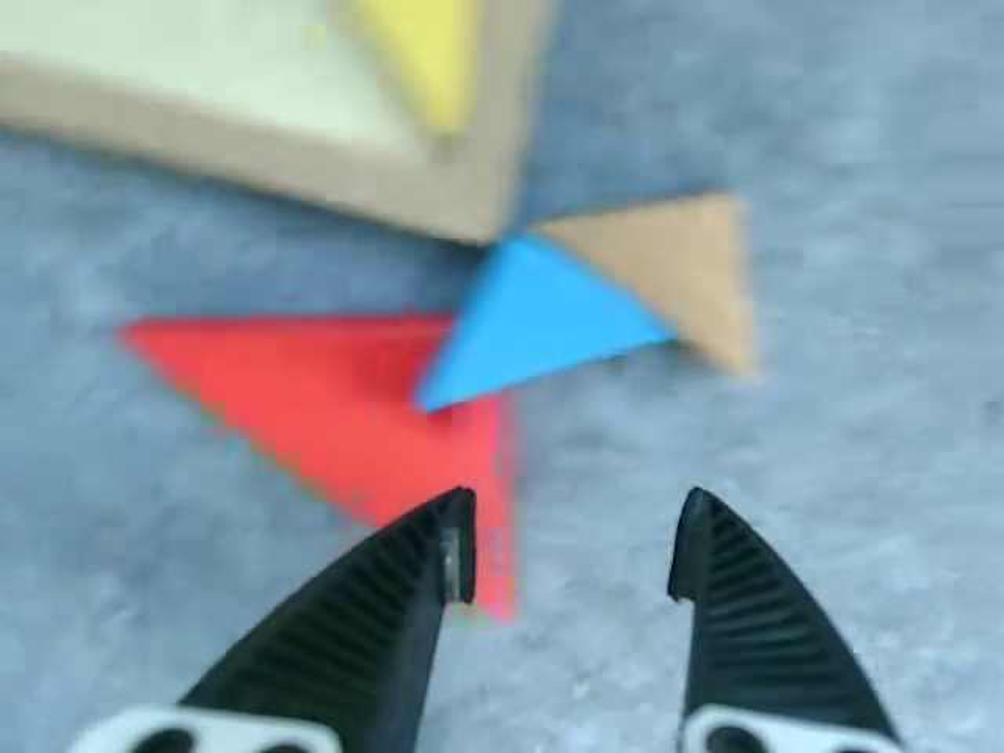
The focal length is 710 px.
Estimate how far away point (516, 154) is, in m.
0.111
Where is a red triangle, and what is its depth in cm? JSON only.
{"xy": [319, 391], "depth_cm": 12.9}
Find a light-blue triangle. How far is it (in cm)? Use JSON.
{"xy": [542, 314], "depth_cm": 11.7}
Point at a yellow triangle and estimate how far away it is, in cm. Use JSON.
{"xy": [427, 38], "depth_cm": 10.3}
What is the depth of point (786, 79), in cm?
11.2
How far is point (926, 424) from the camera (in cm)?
13.7
